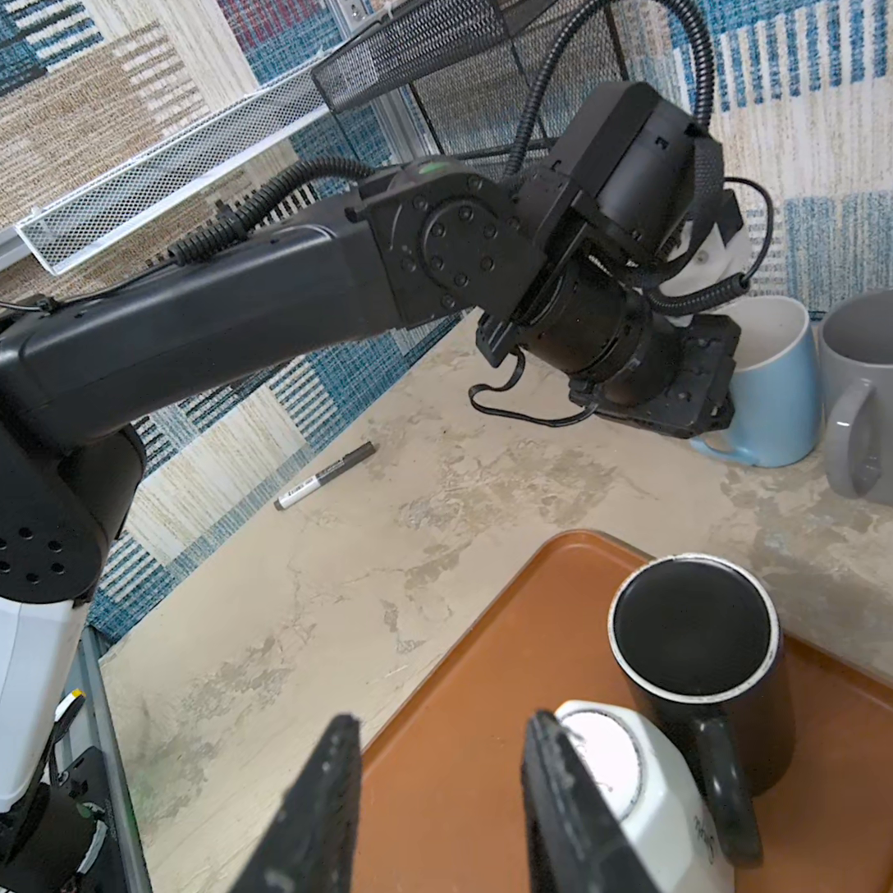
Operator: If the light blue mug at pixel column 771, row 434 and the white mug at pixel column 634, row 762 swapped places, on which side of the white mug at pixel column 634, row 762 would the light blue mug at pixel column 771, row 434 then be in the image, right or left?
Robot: Left.
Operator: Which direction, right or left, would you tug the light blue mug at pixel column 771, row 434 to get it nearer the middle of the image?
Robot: Left.
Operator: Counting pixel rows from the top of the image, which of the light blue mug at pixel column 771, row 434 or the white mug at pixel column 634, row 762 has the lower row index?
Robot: The light blue mug.
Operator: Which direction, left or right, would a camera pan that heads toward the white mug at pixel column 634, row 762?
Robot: Right.
